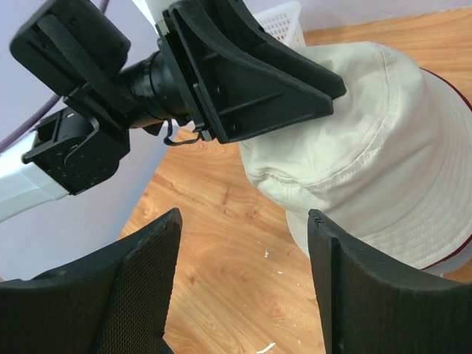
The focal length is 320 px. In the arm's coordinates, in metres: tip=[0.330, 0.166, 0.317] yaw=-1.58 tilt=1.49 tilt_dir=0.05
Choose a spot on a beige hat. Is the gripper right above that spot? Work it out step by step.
Beige hat: pixel (381, 164)
Spot straight below the gripper: (411, 318)
Offset right in the image ~ 0.049 m (as if seen from straight overhead; perspective puts the point's pixel left of the landing spot)
Offset up in the image ~ 0.062 m
Image right, in the arm's axes = (cos(yaw), sin(yaw)) = (cos(-1.58), sin(-1.58)) = (-0.009, -1.000)
Image up, in the arm's axes = (-sin(yaw), cos(yaw)) = (1.000, -0.009)
Move = offset right * image right + offset up * image up = 0.049 * (-0.009, -1.000) + 0.062 * (1.000, -0.009) = (0.062, -0.050) m
New position = tip + move = (0.330, 0.166) + (0.062, -0.050) = (0.392, 0.116) m
Length of the move = sqrt(0.062**2 + (-0.050)**2) = 0.080 m
Lined up (within 0.02 m)? 0.080 >= 0.02, so no
